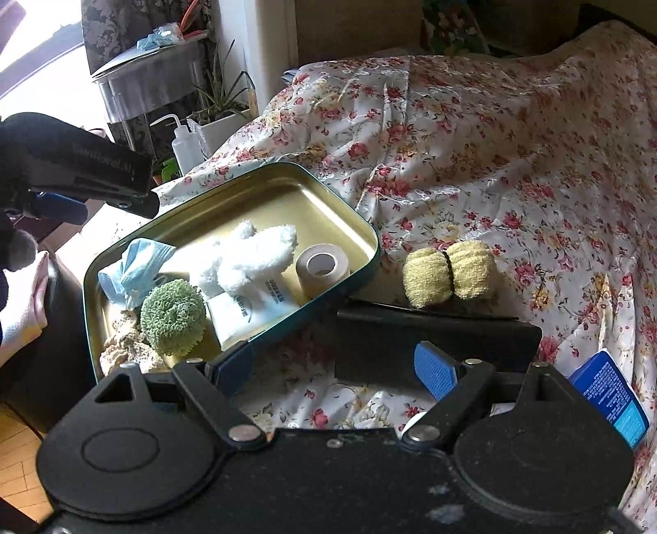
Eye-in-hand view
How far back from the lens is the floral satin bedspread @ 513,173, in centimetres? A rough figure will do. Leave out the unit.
36
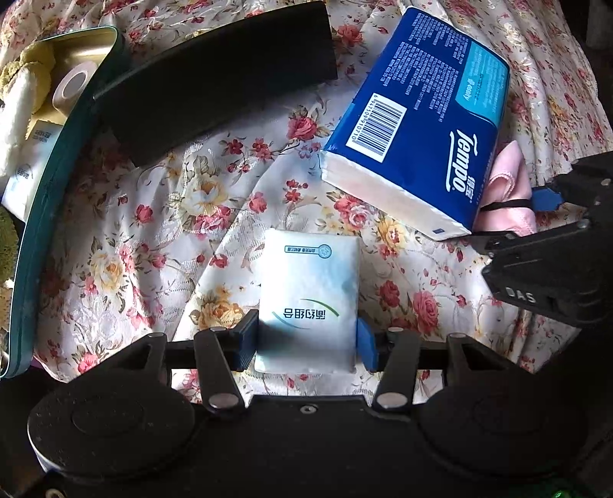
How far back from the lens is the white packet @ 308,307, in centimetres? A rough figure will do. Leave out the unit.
14
